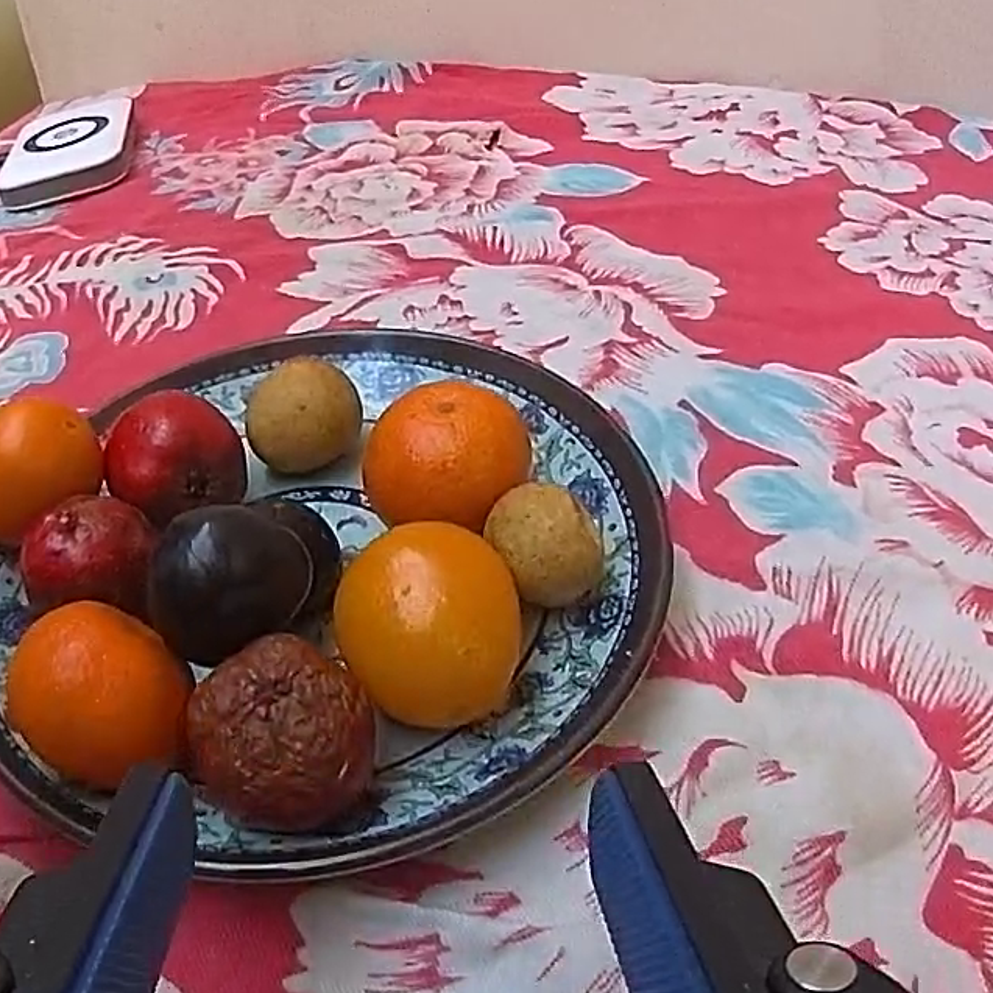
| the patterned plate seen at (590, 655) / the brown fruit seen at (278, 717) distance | 6.1 cm |
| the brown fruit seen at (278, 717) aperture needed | 3.0 cm |
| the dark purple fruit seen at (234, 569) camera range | 15.8 cm |
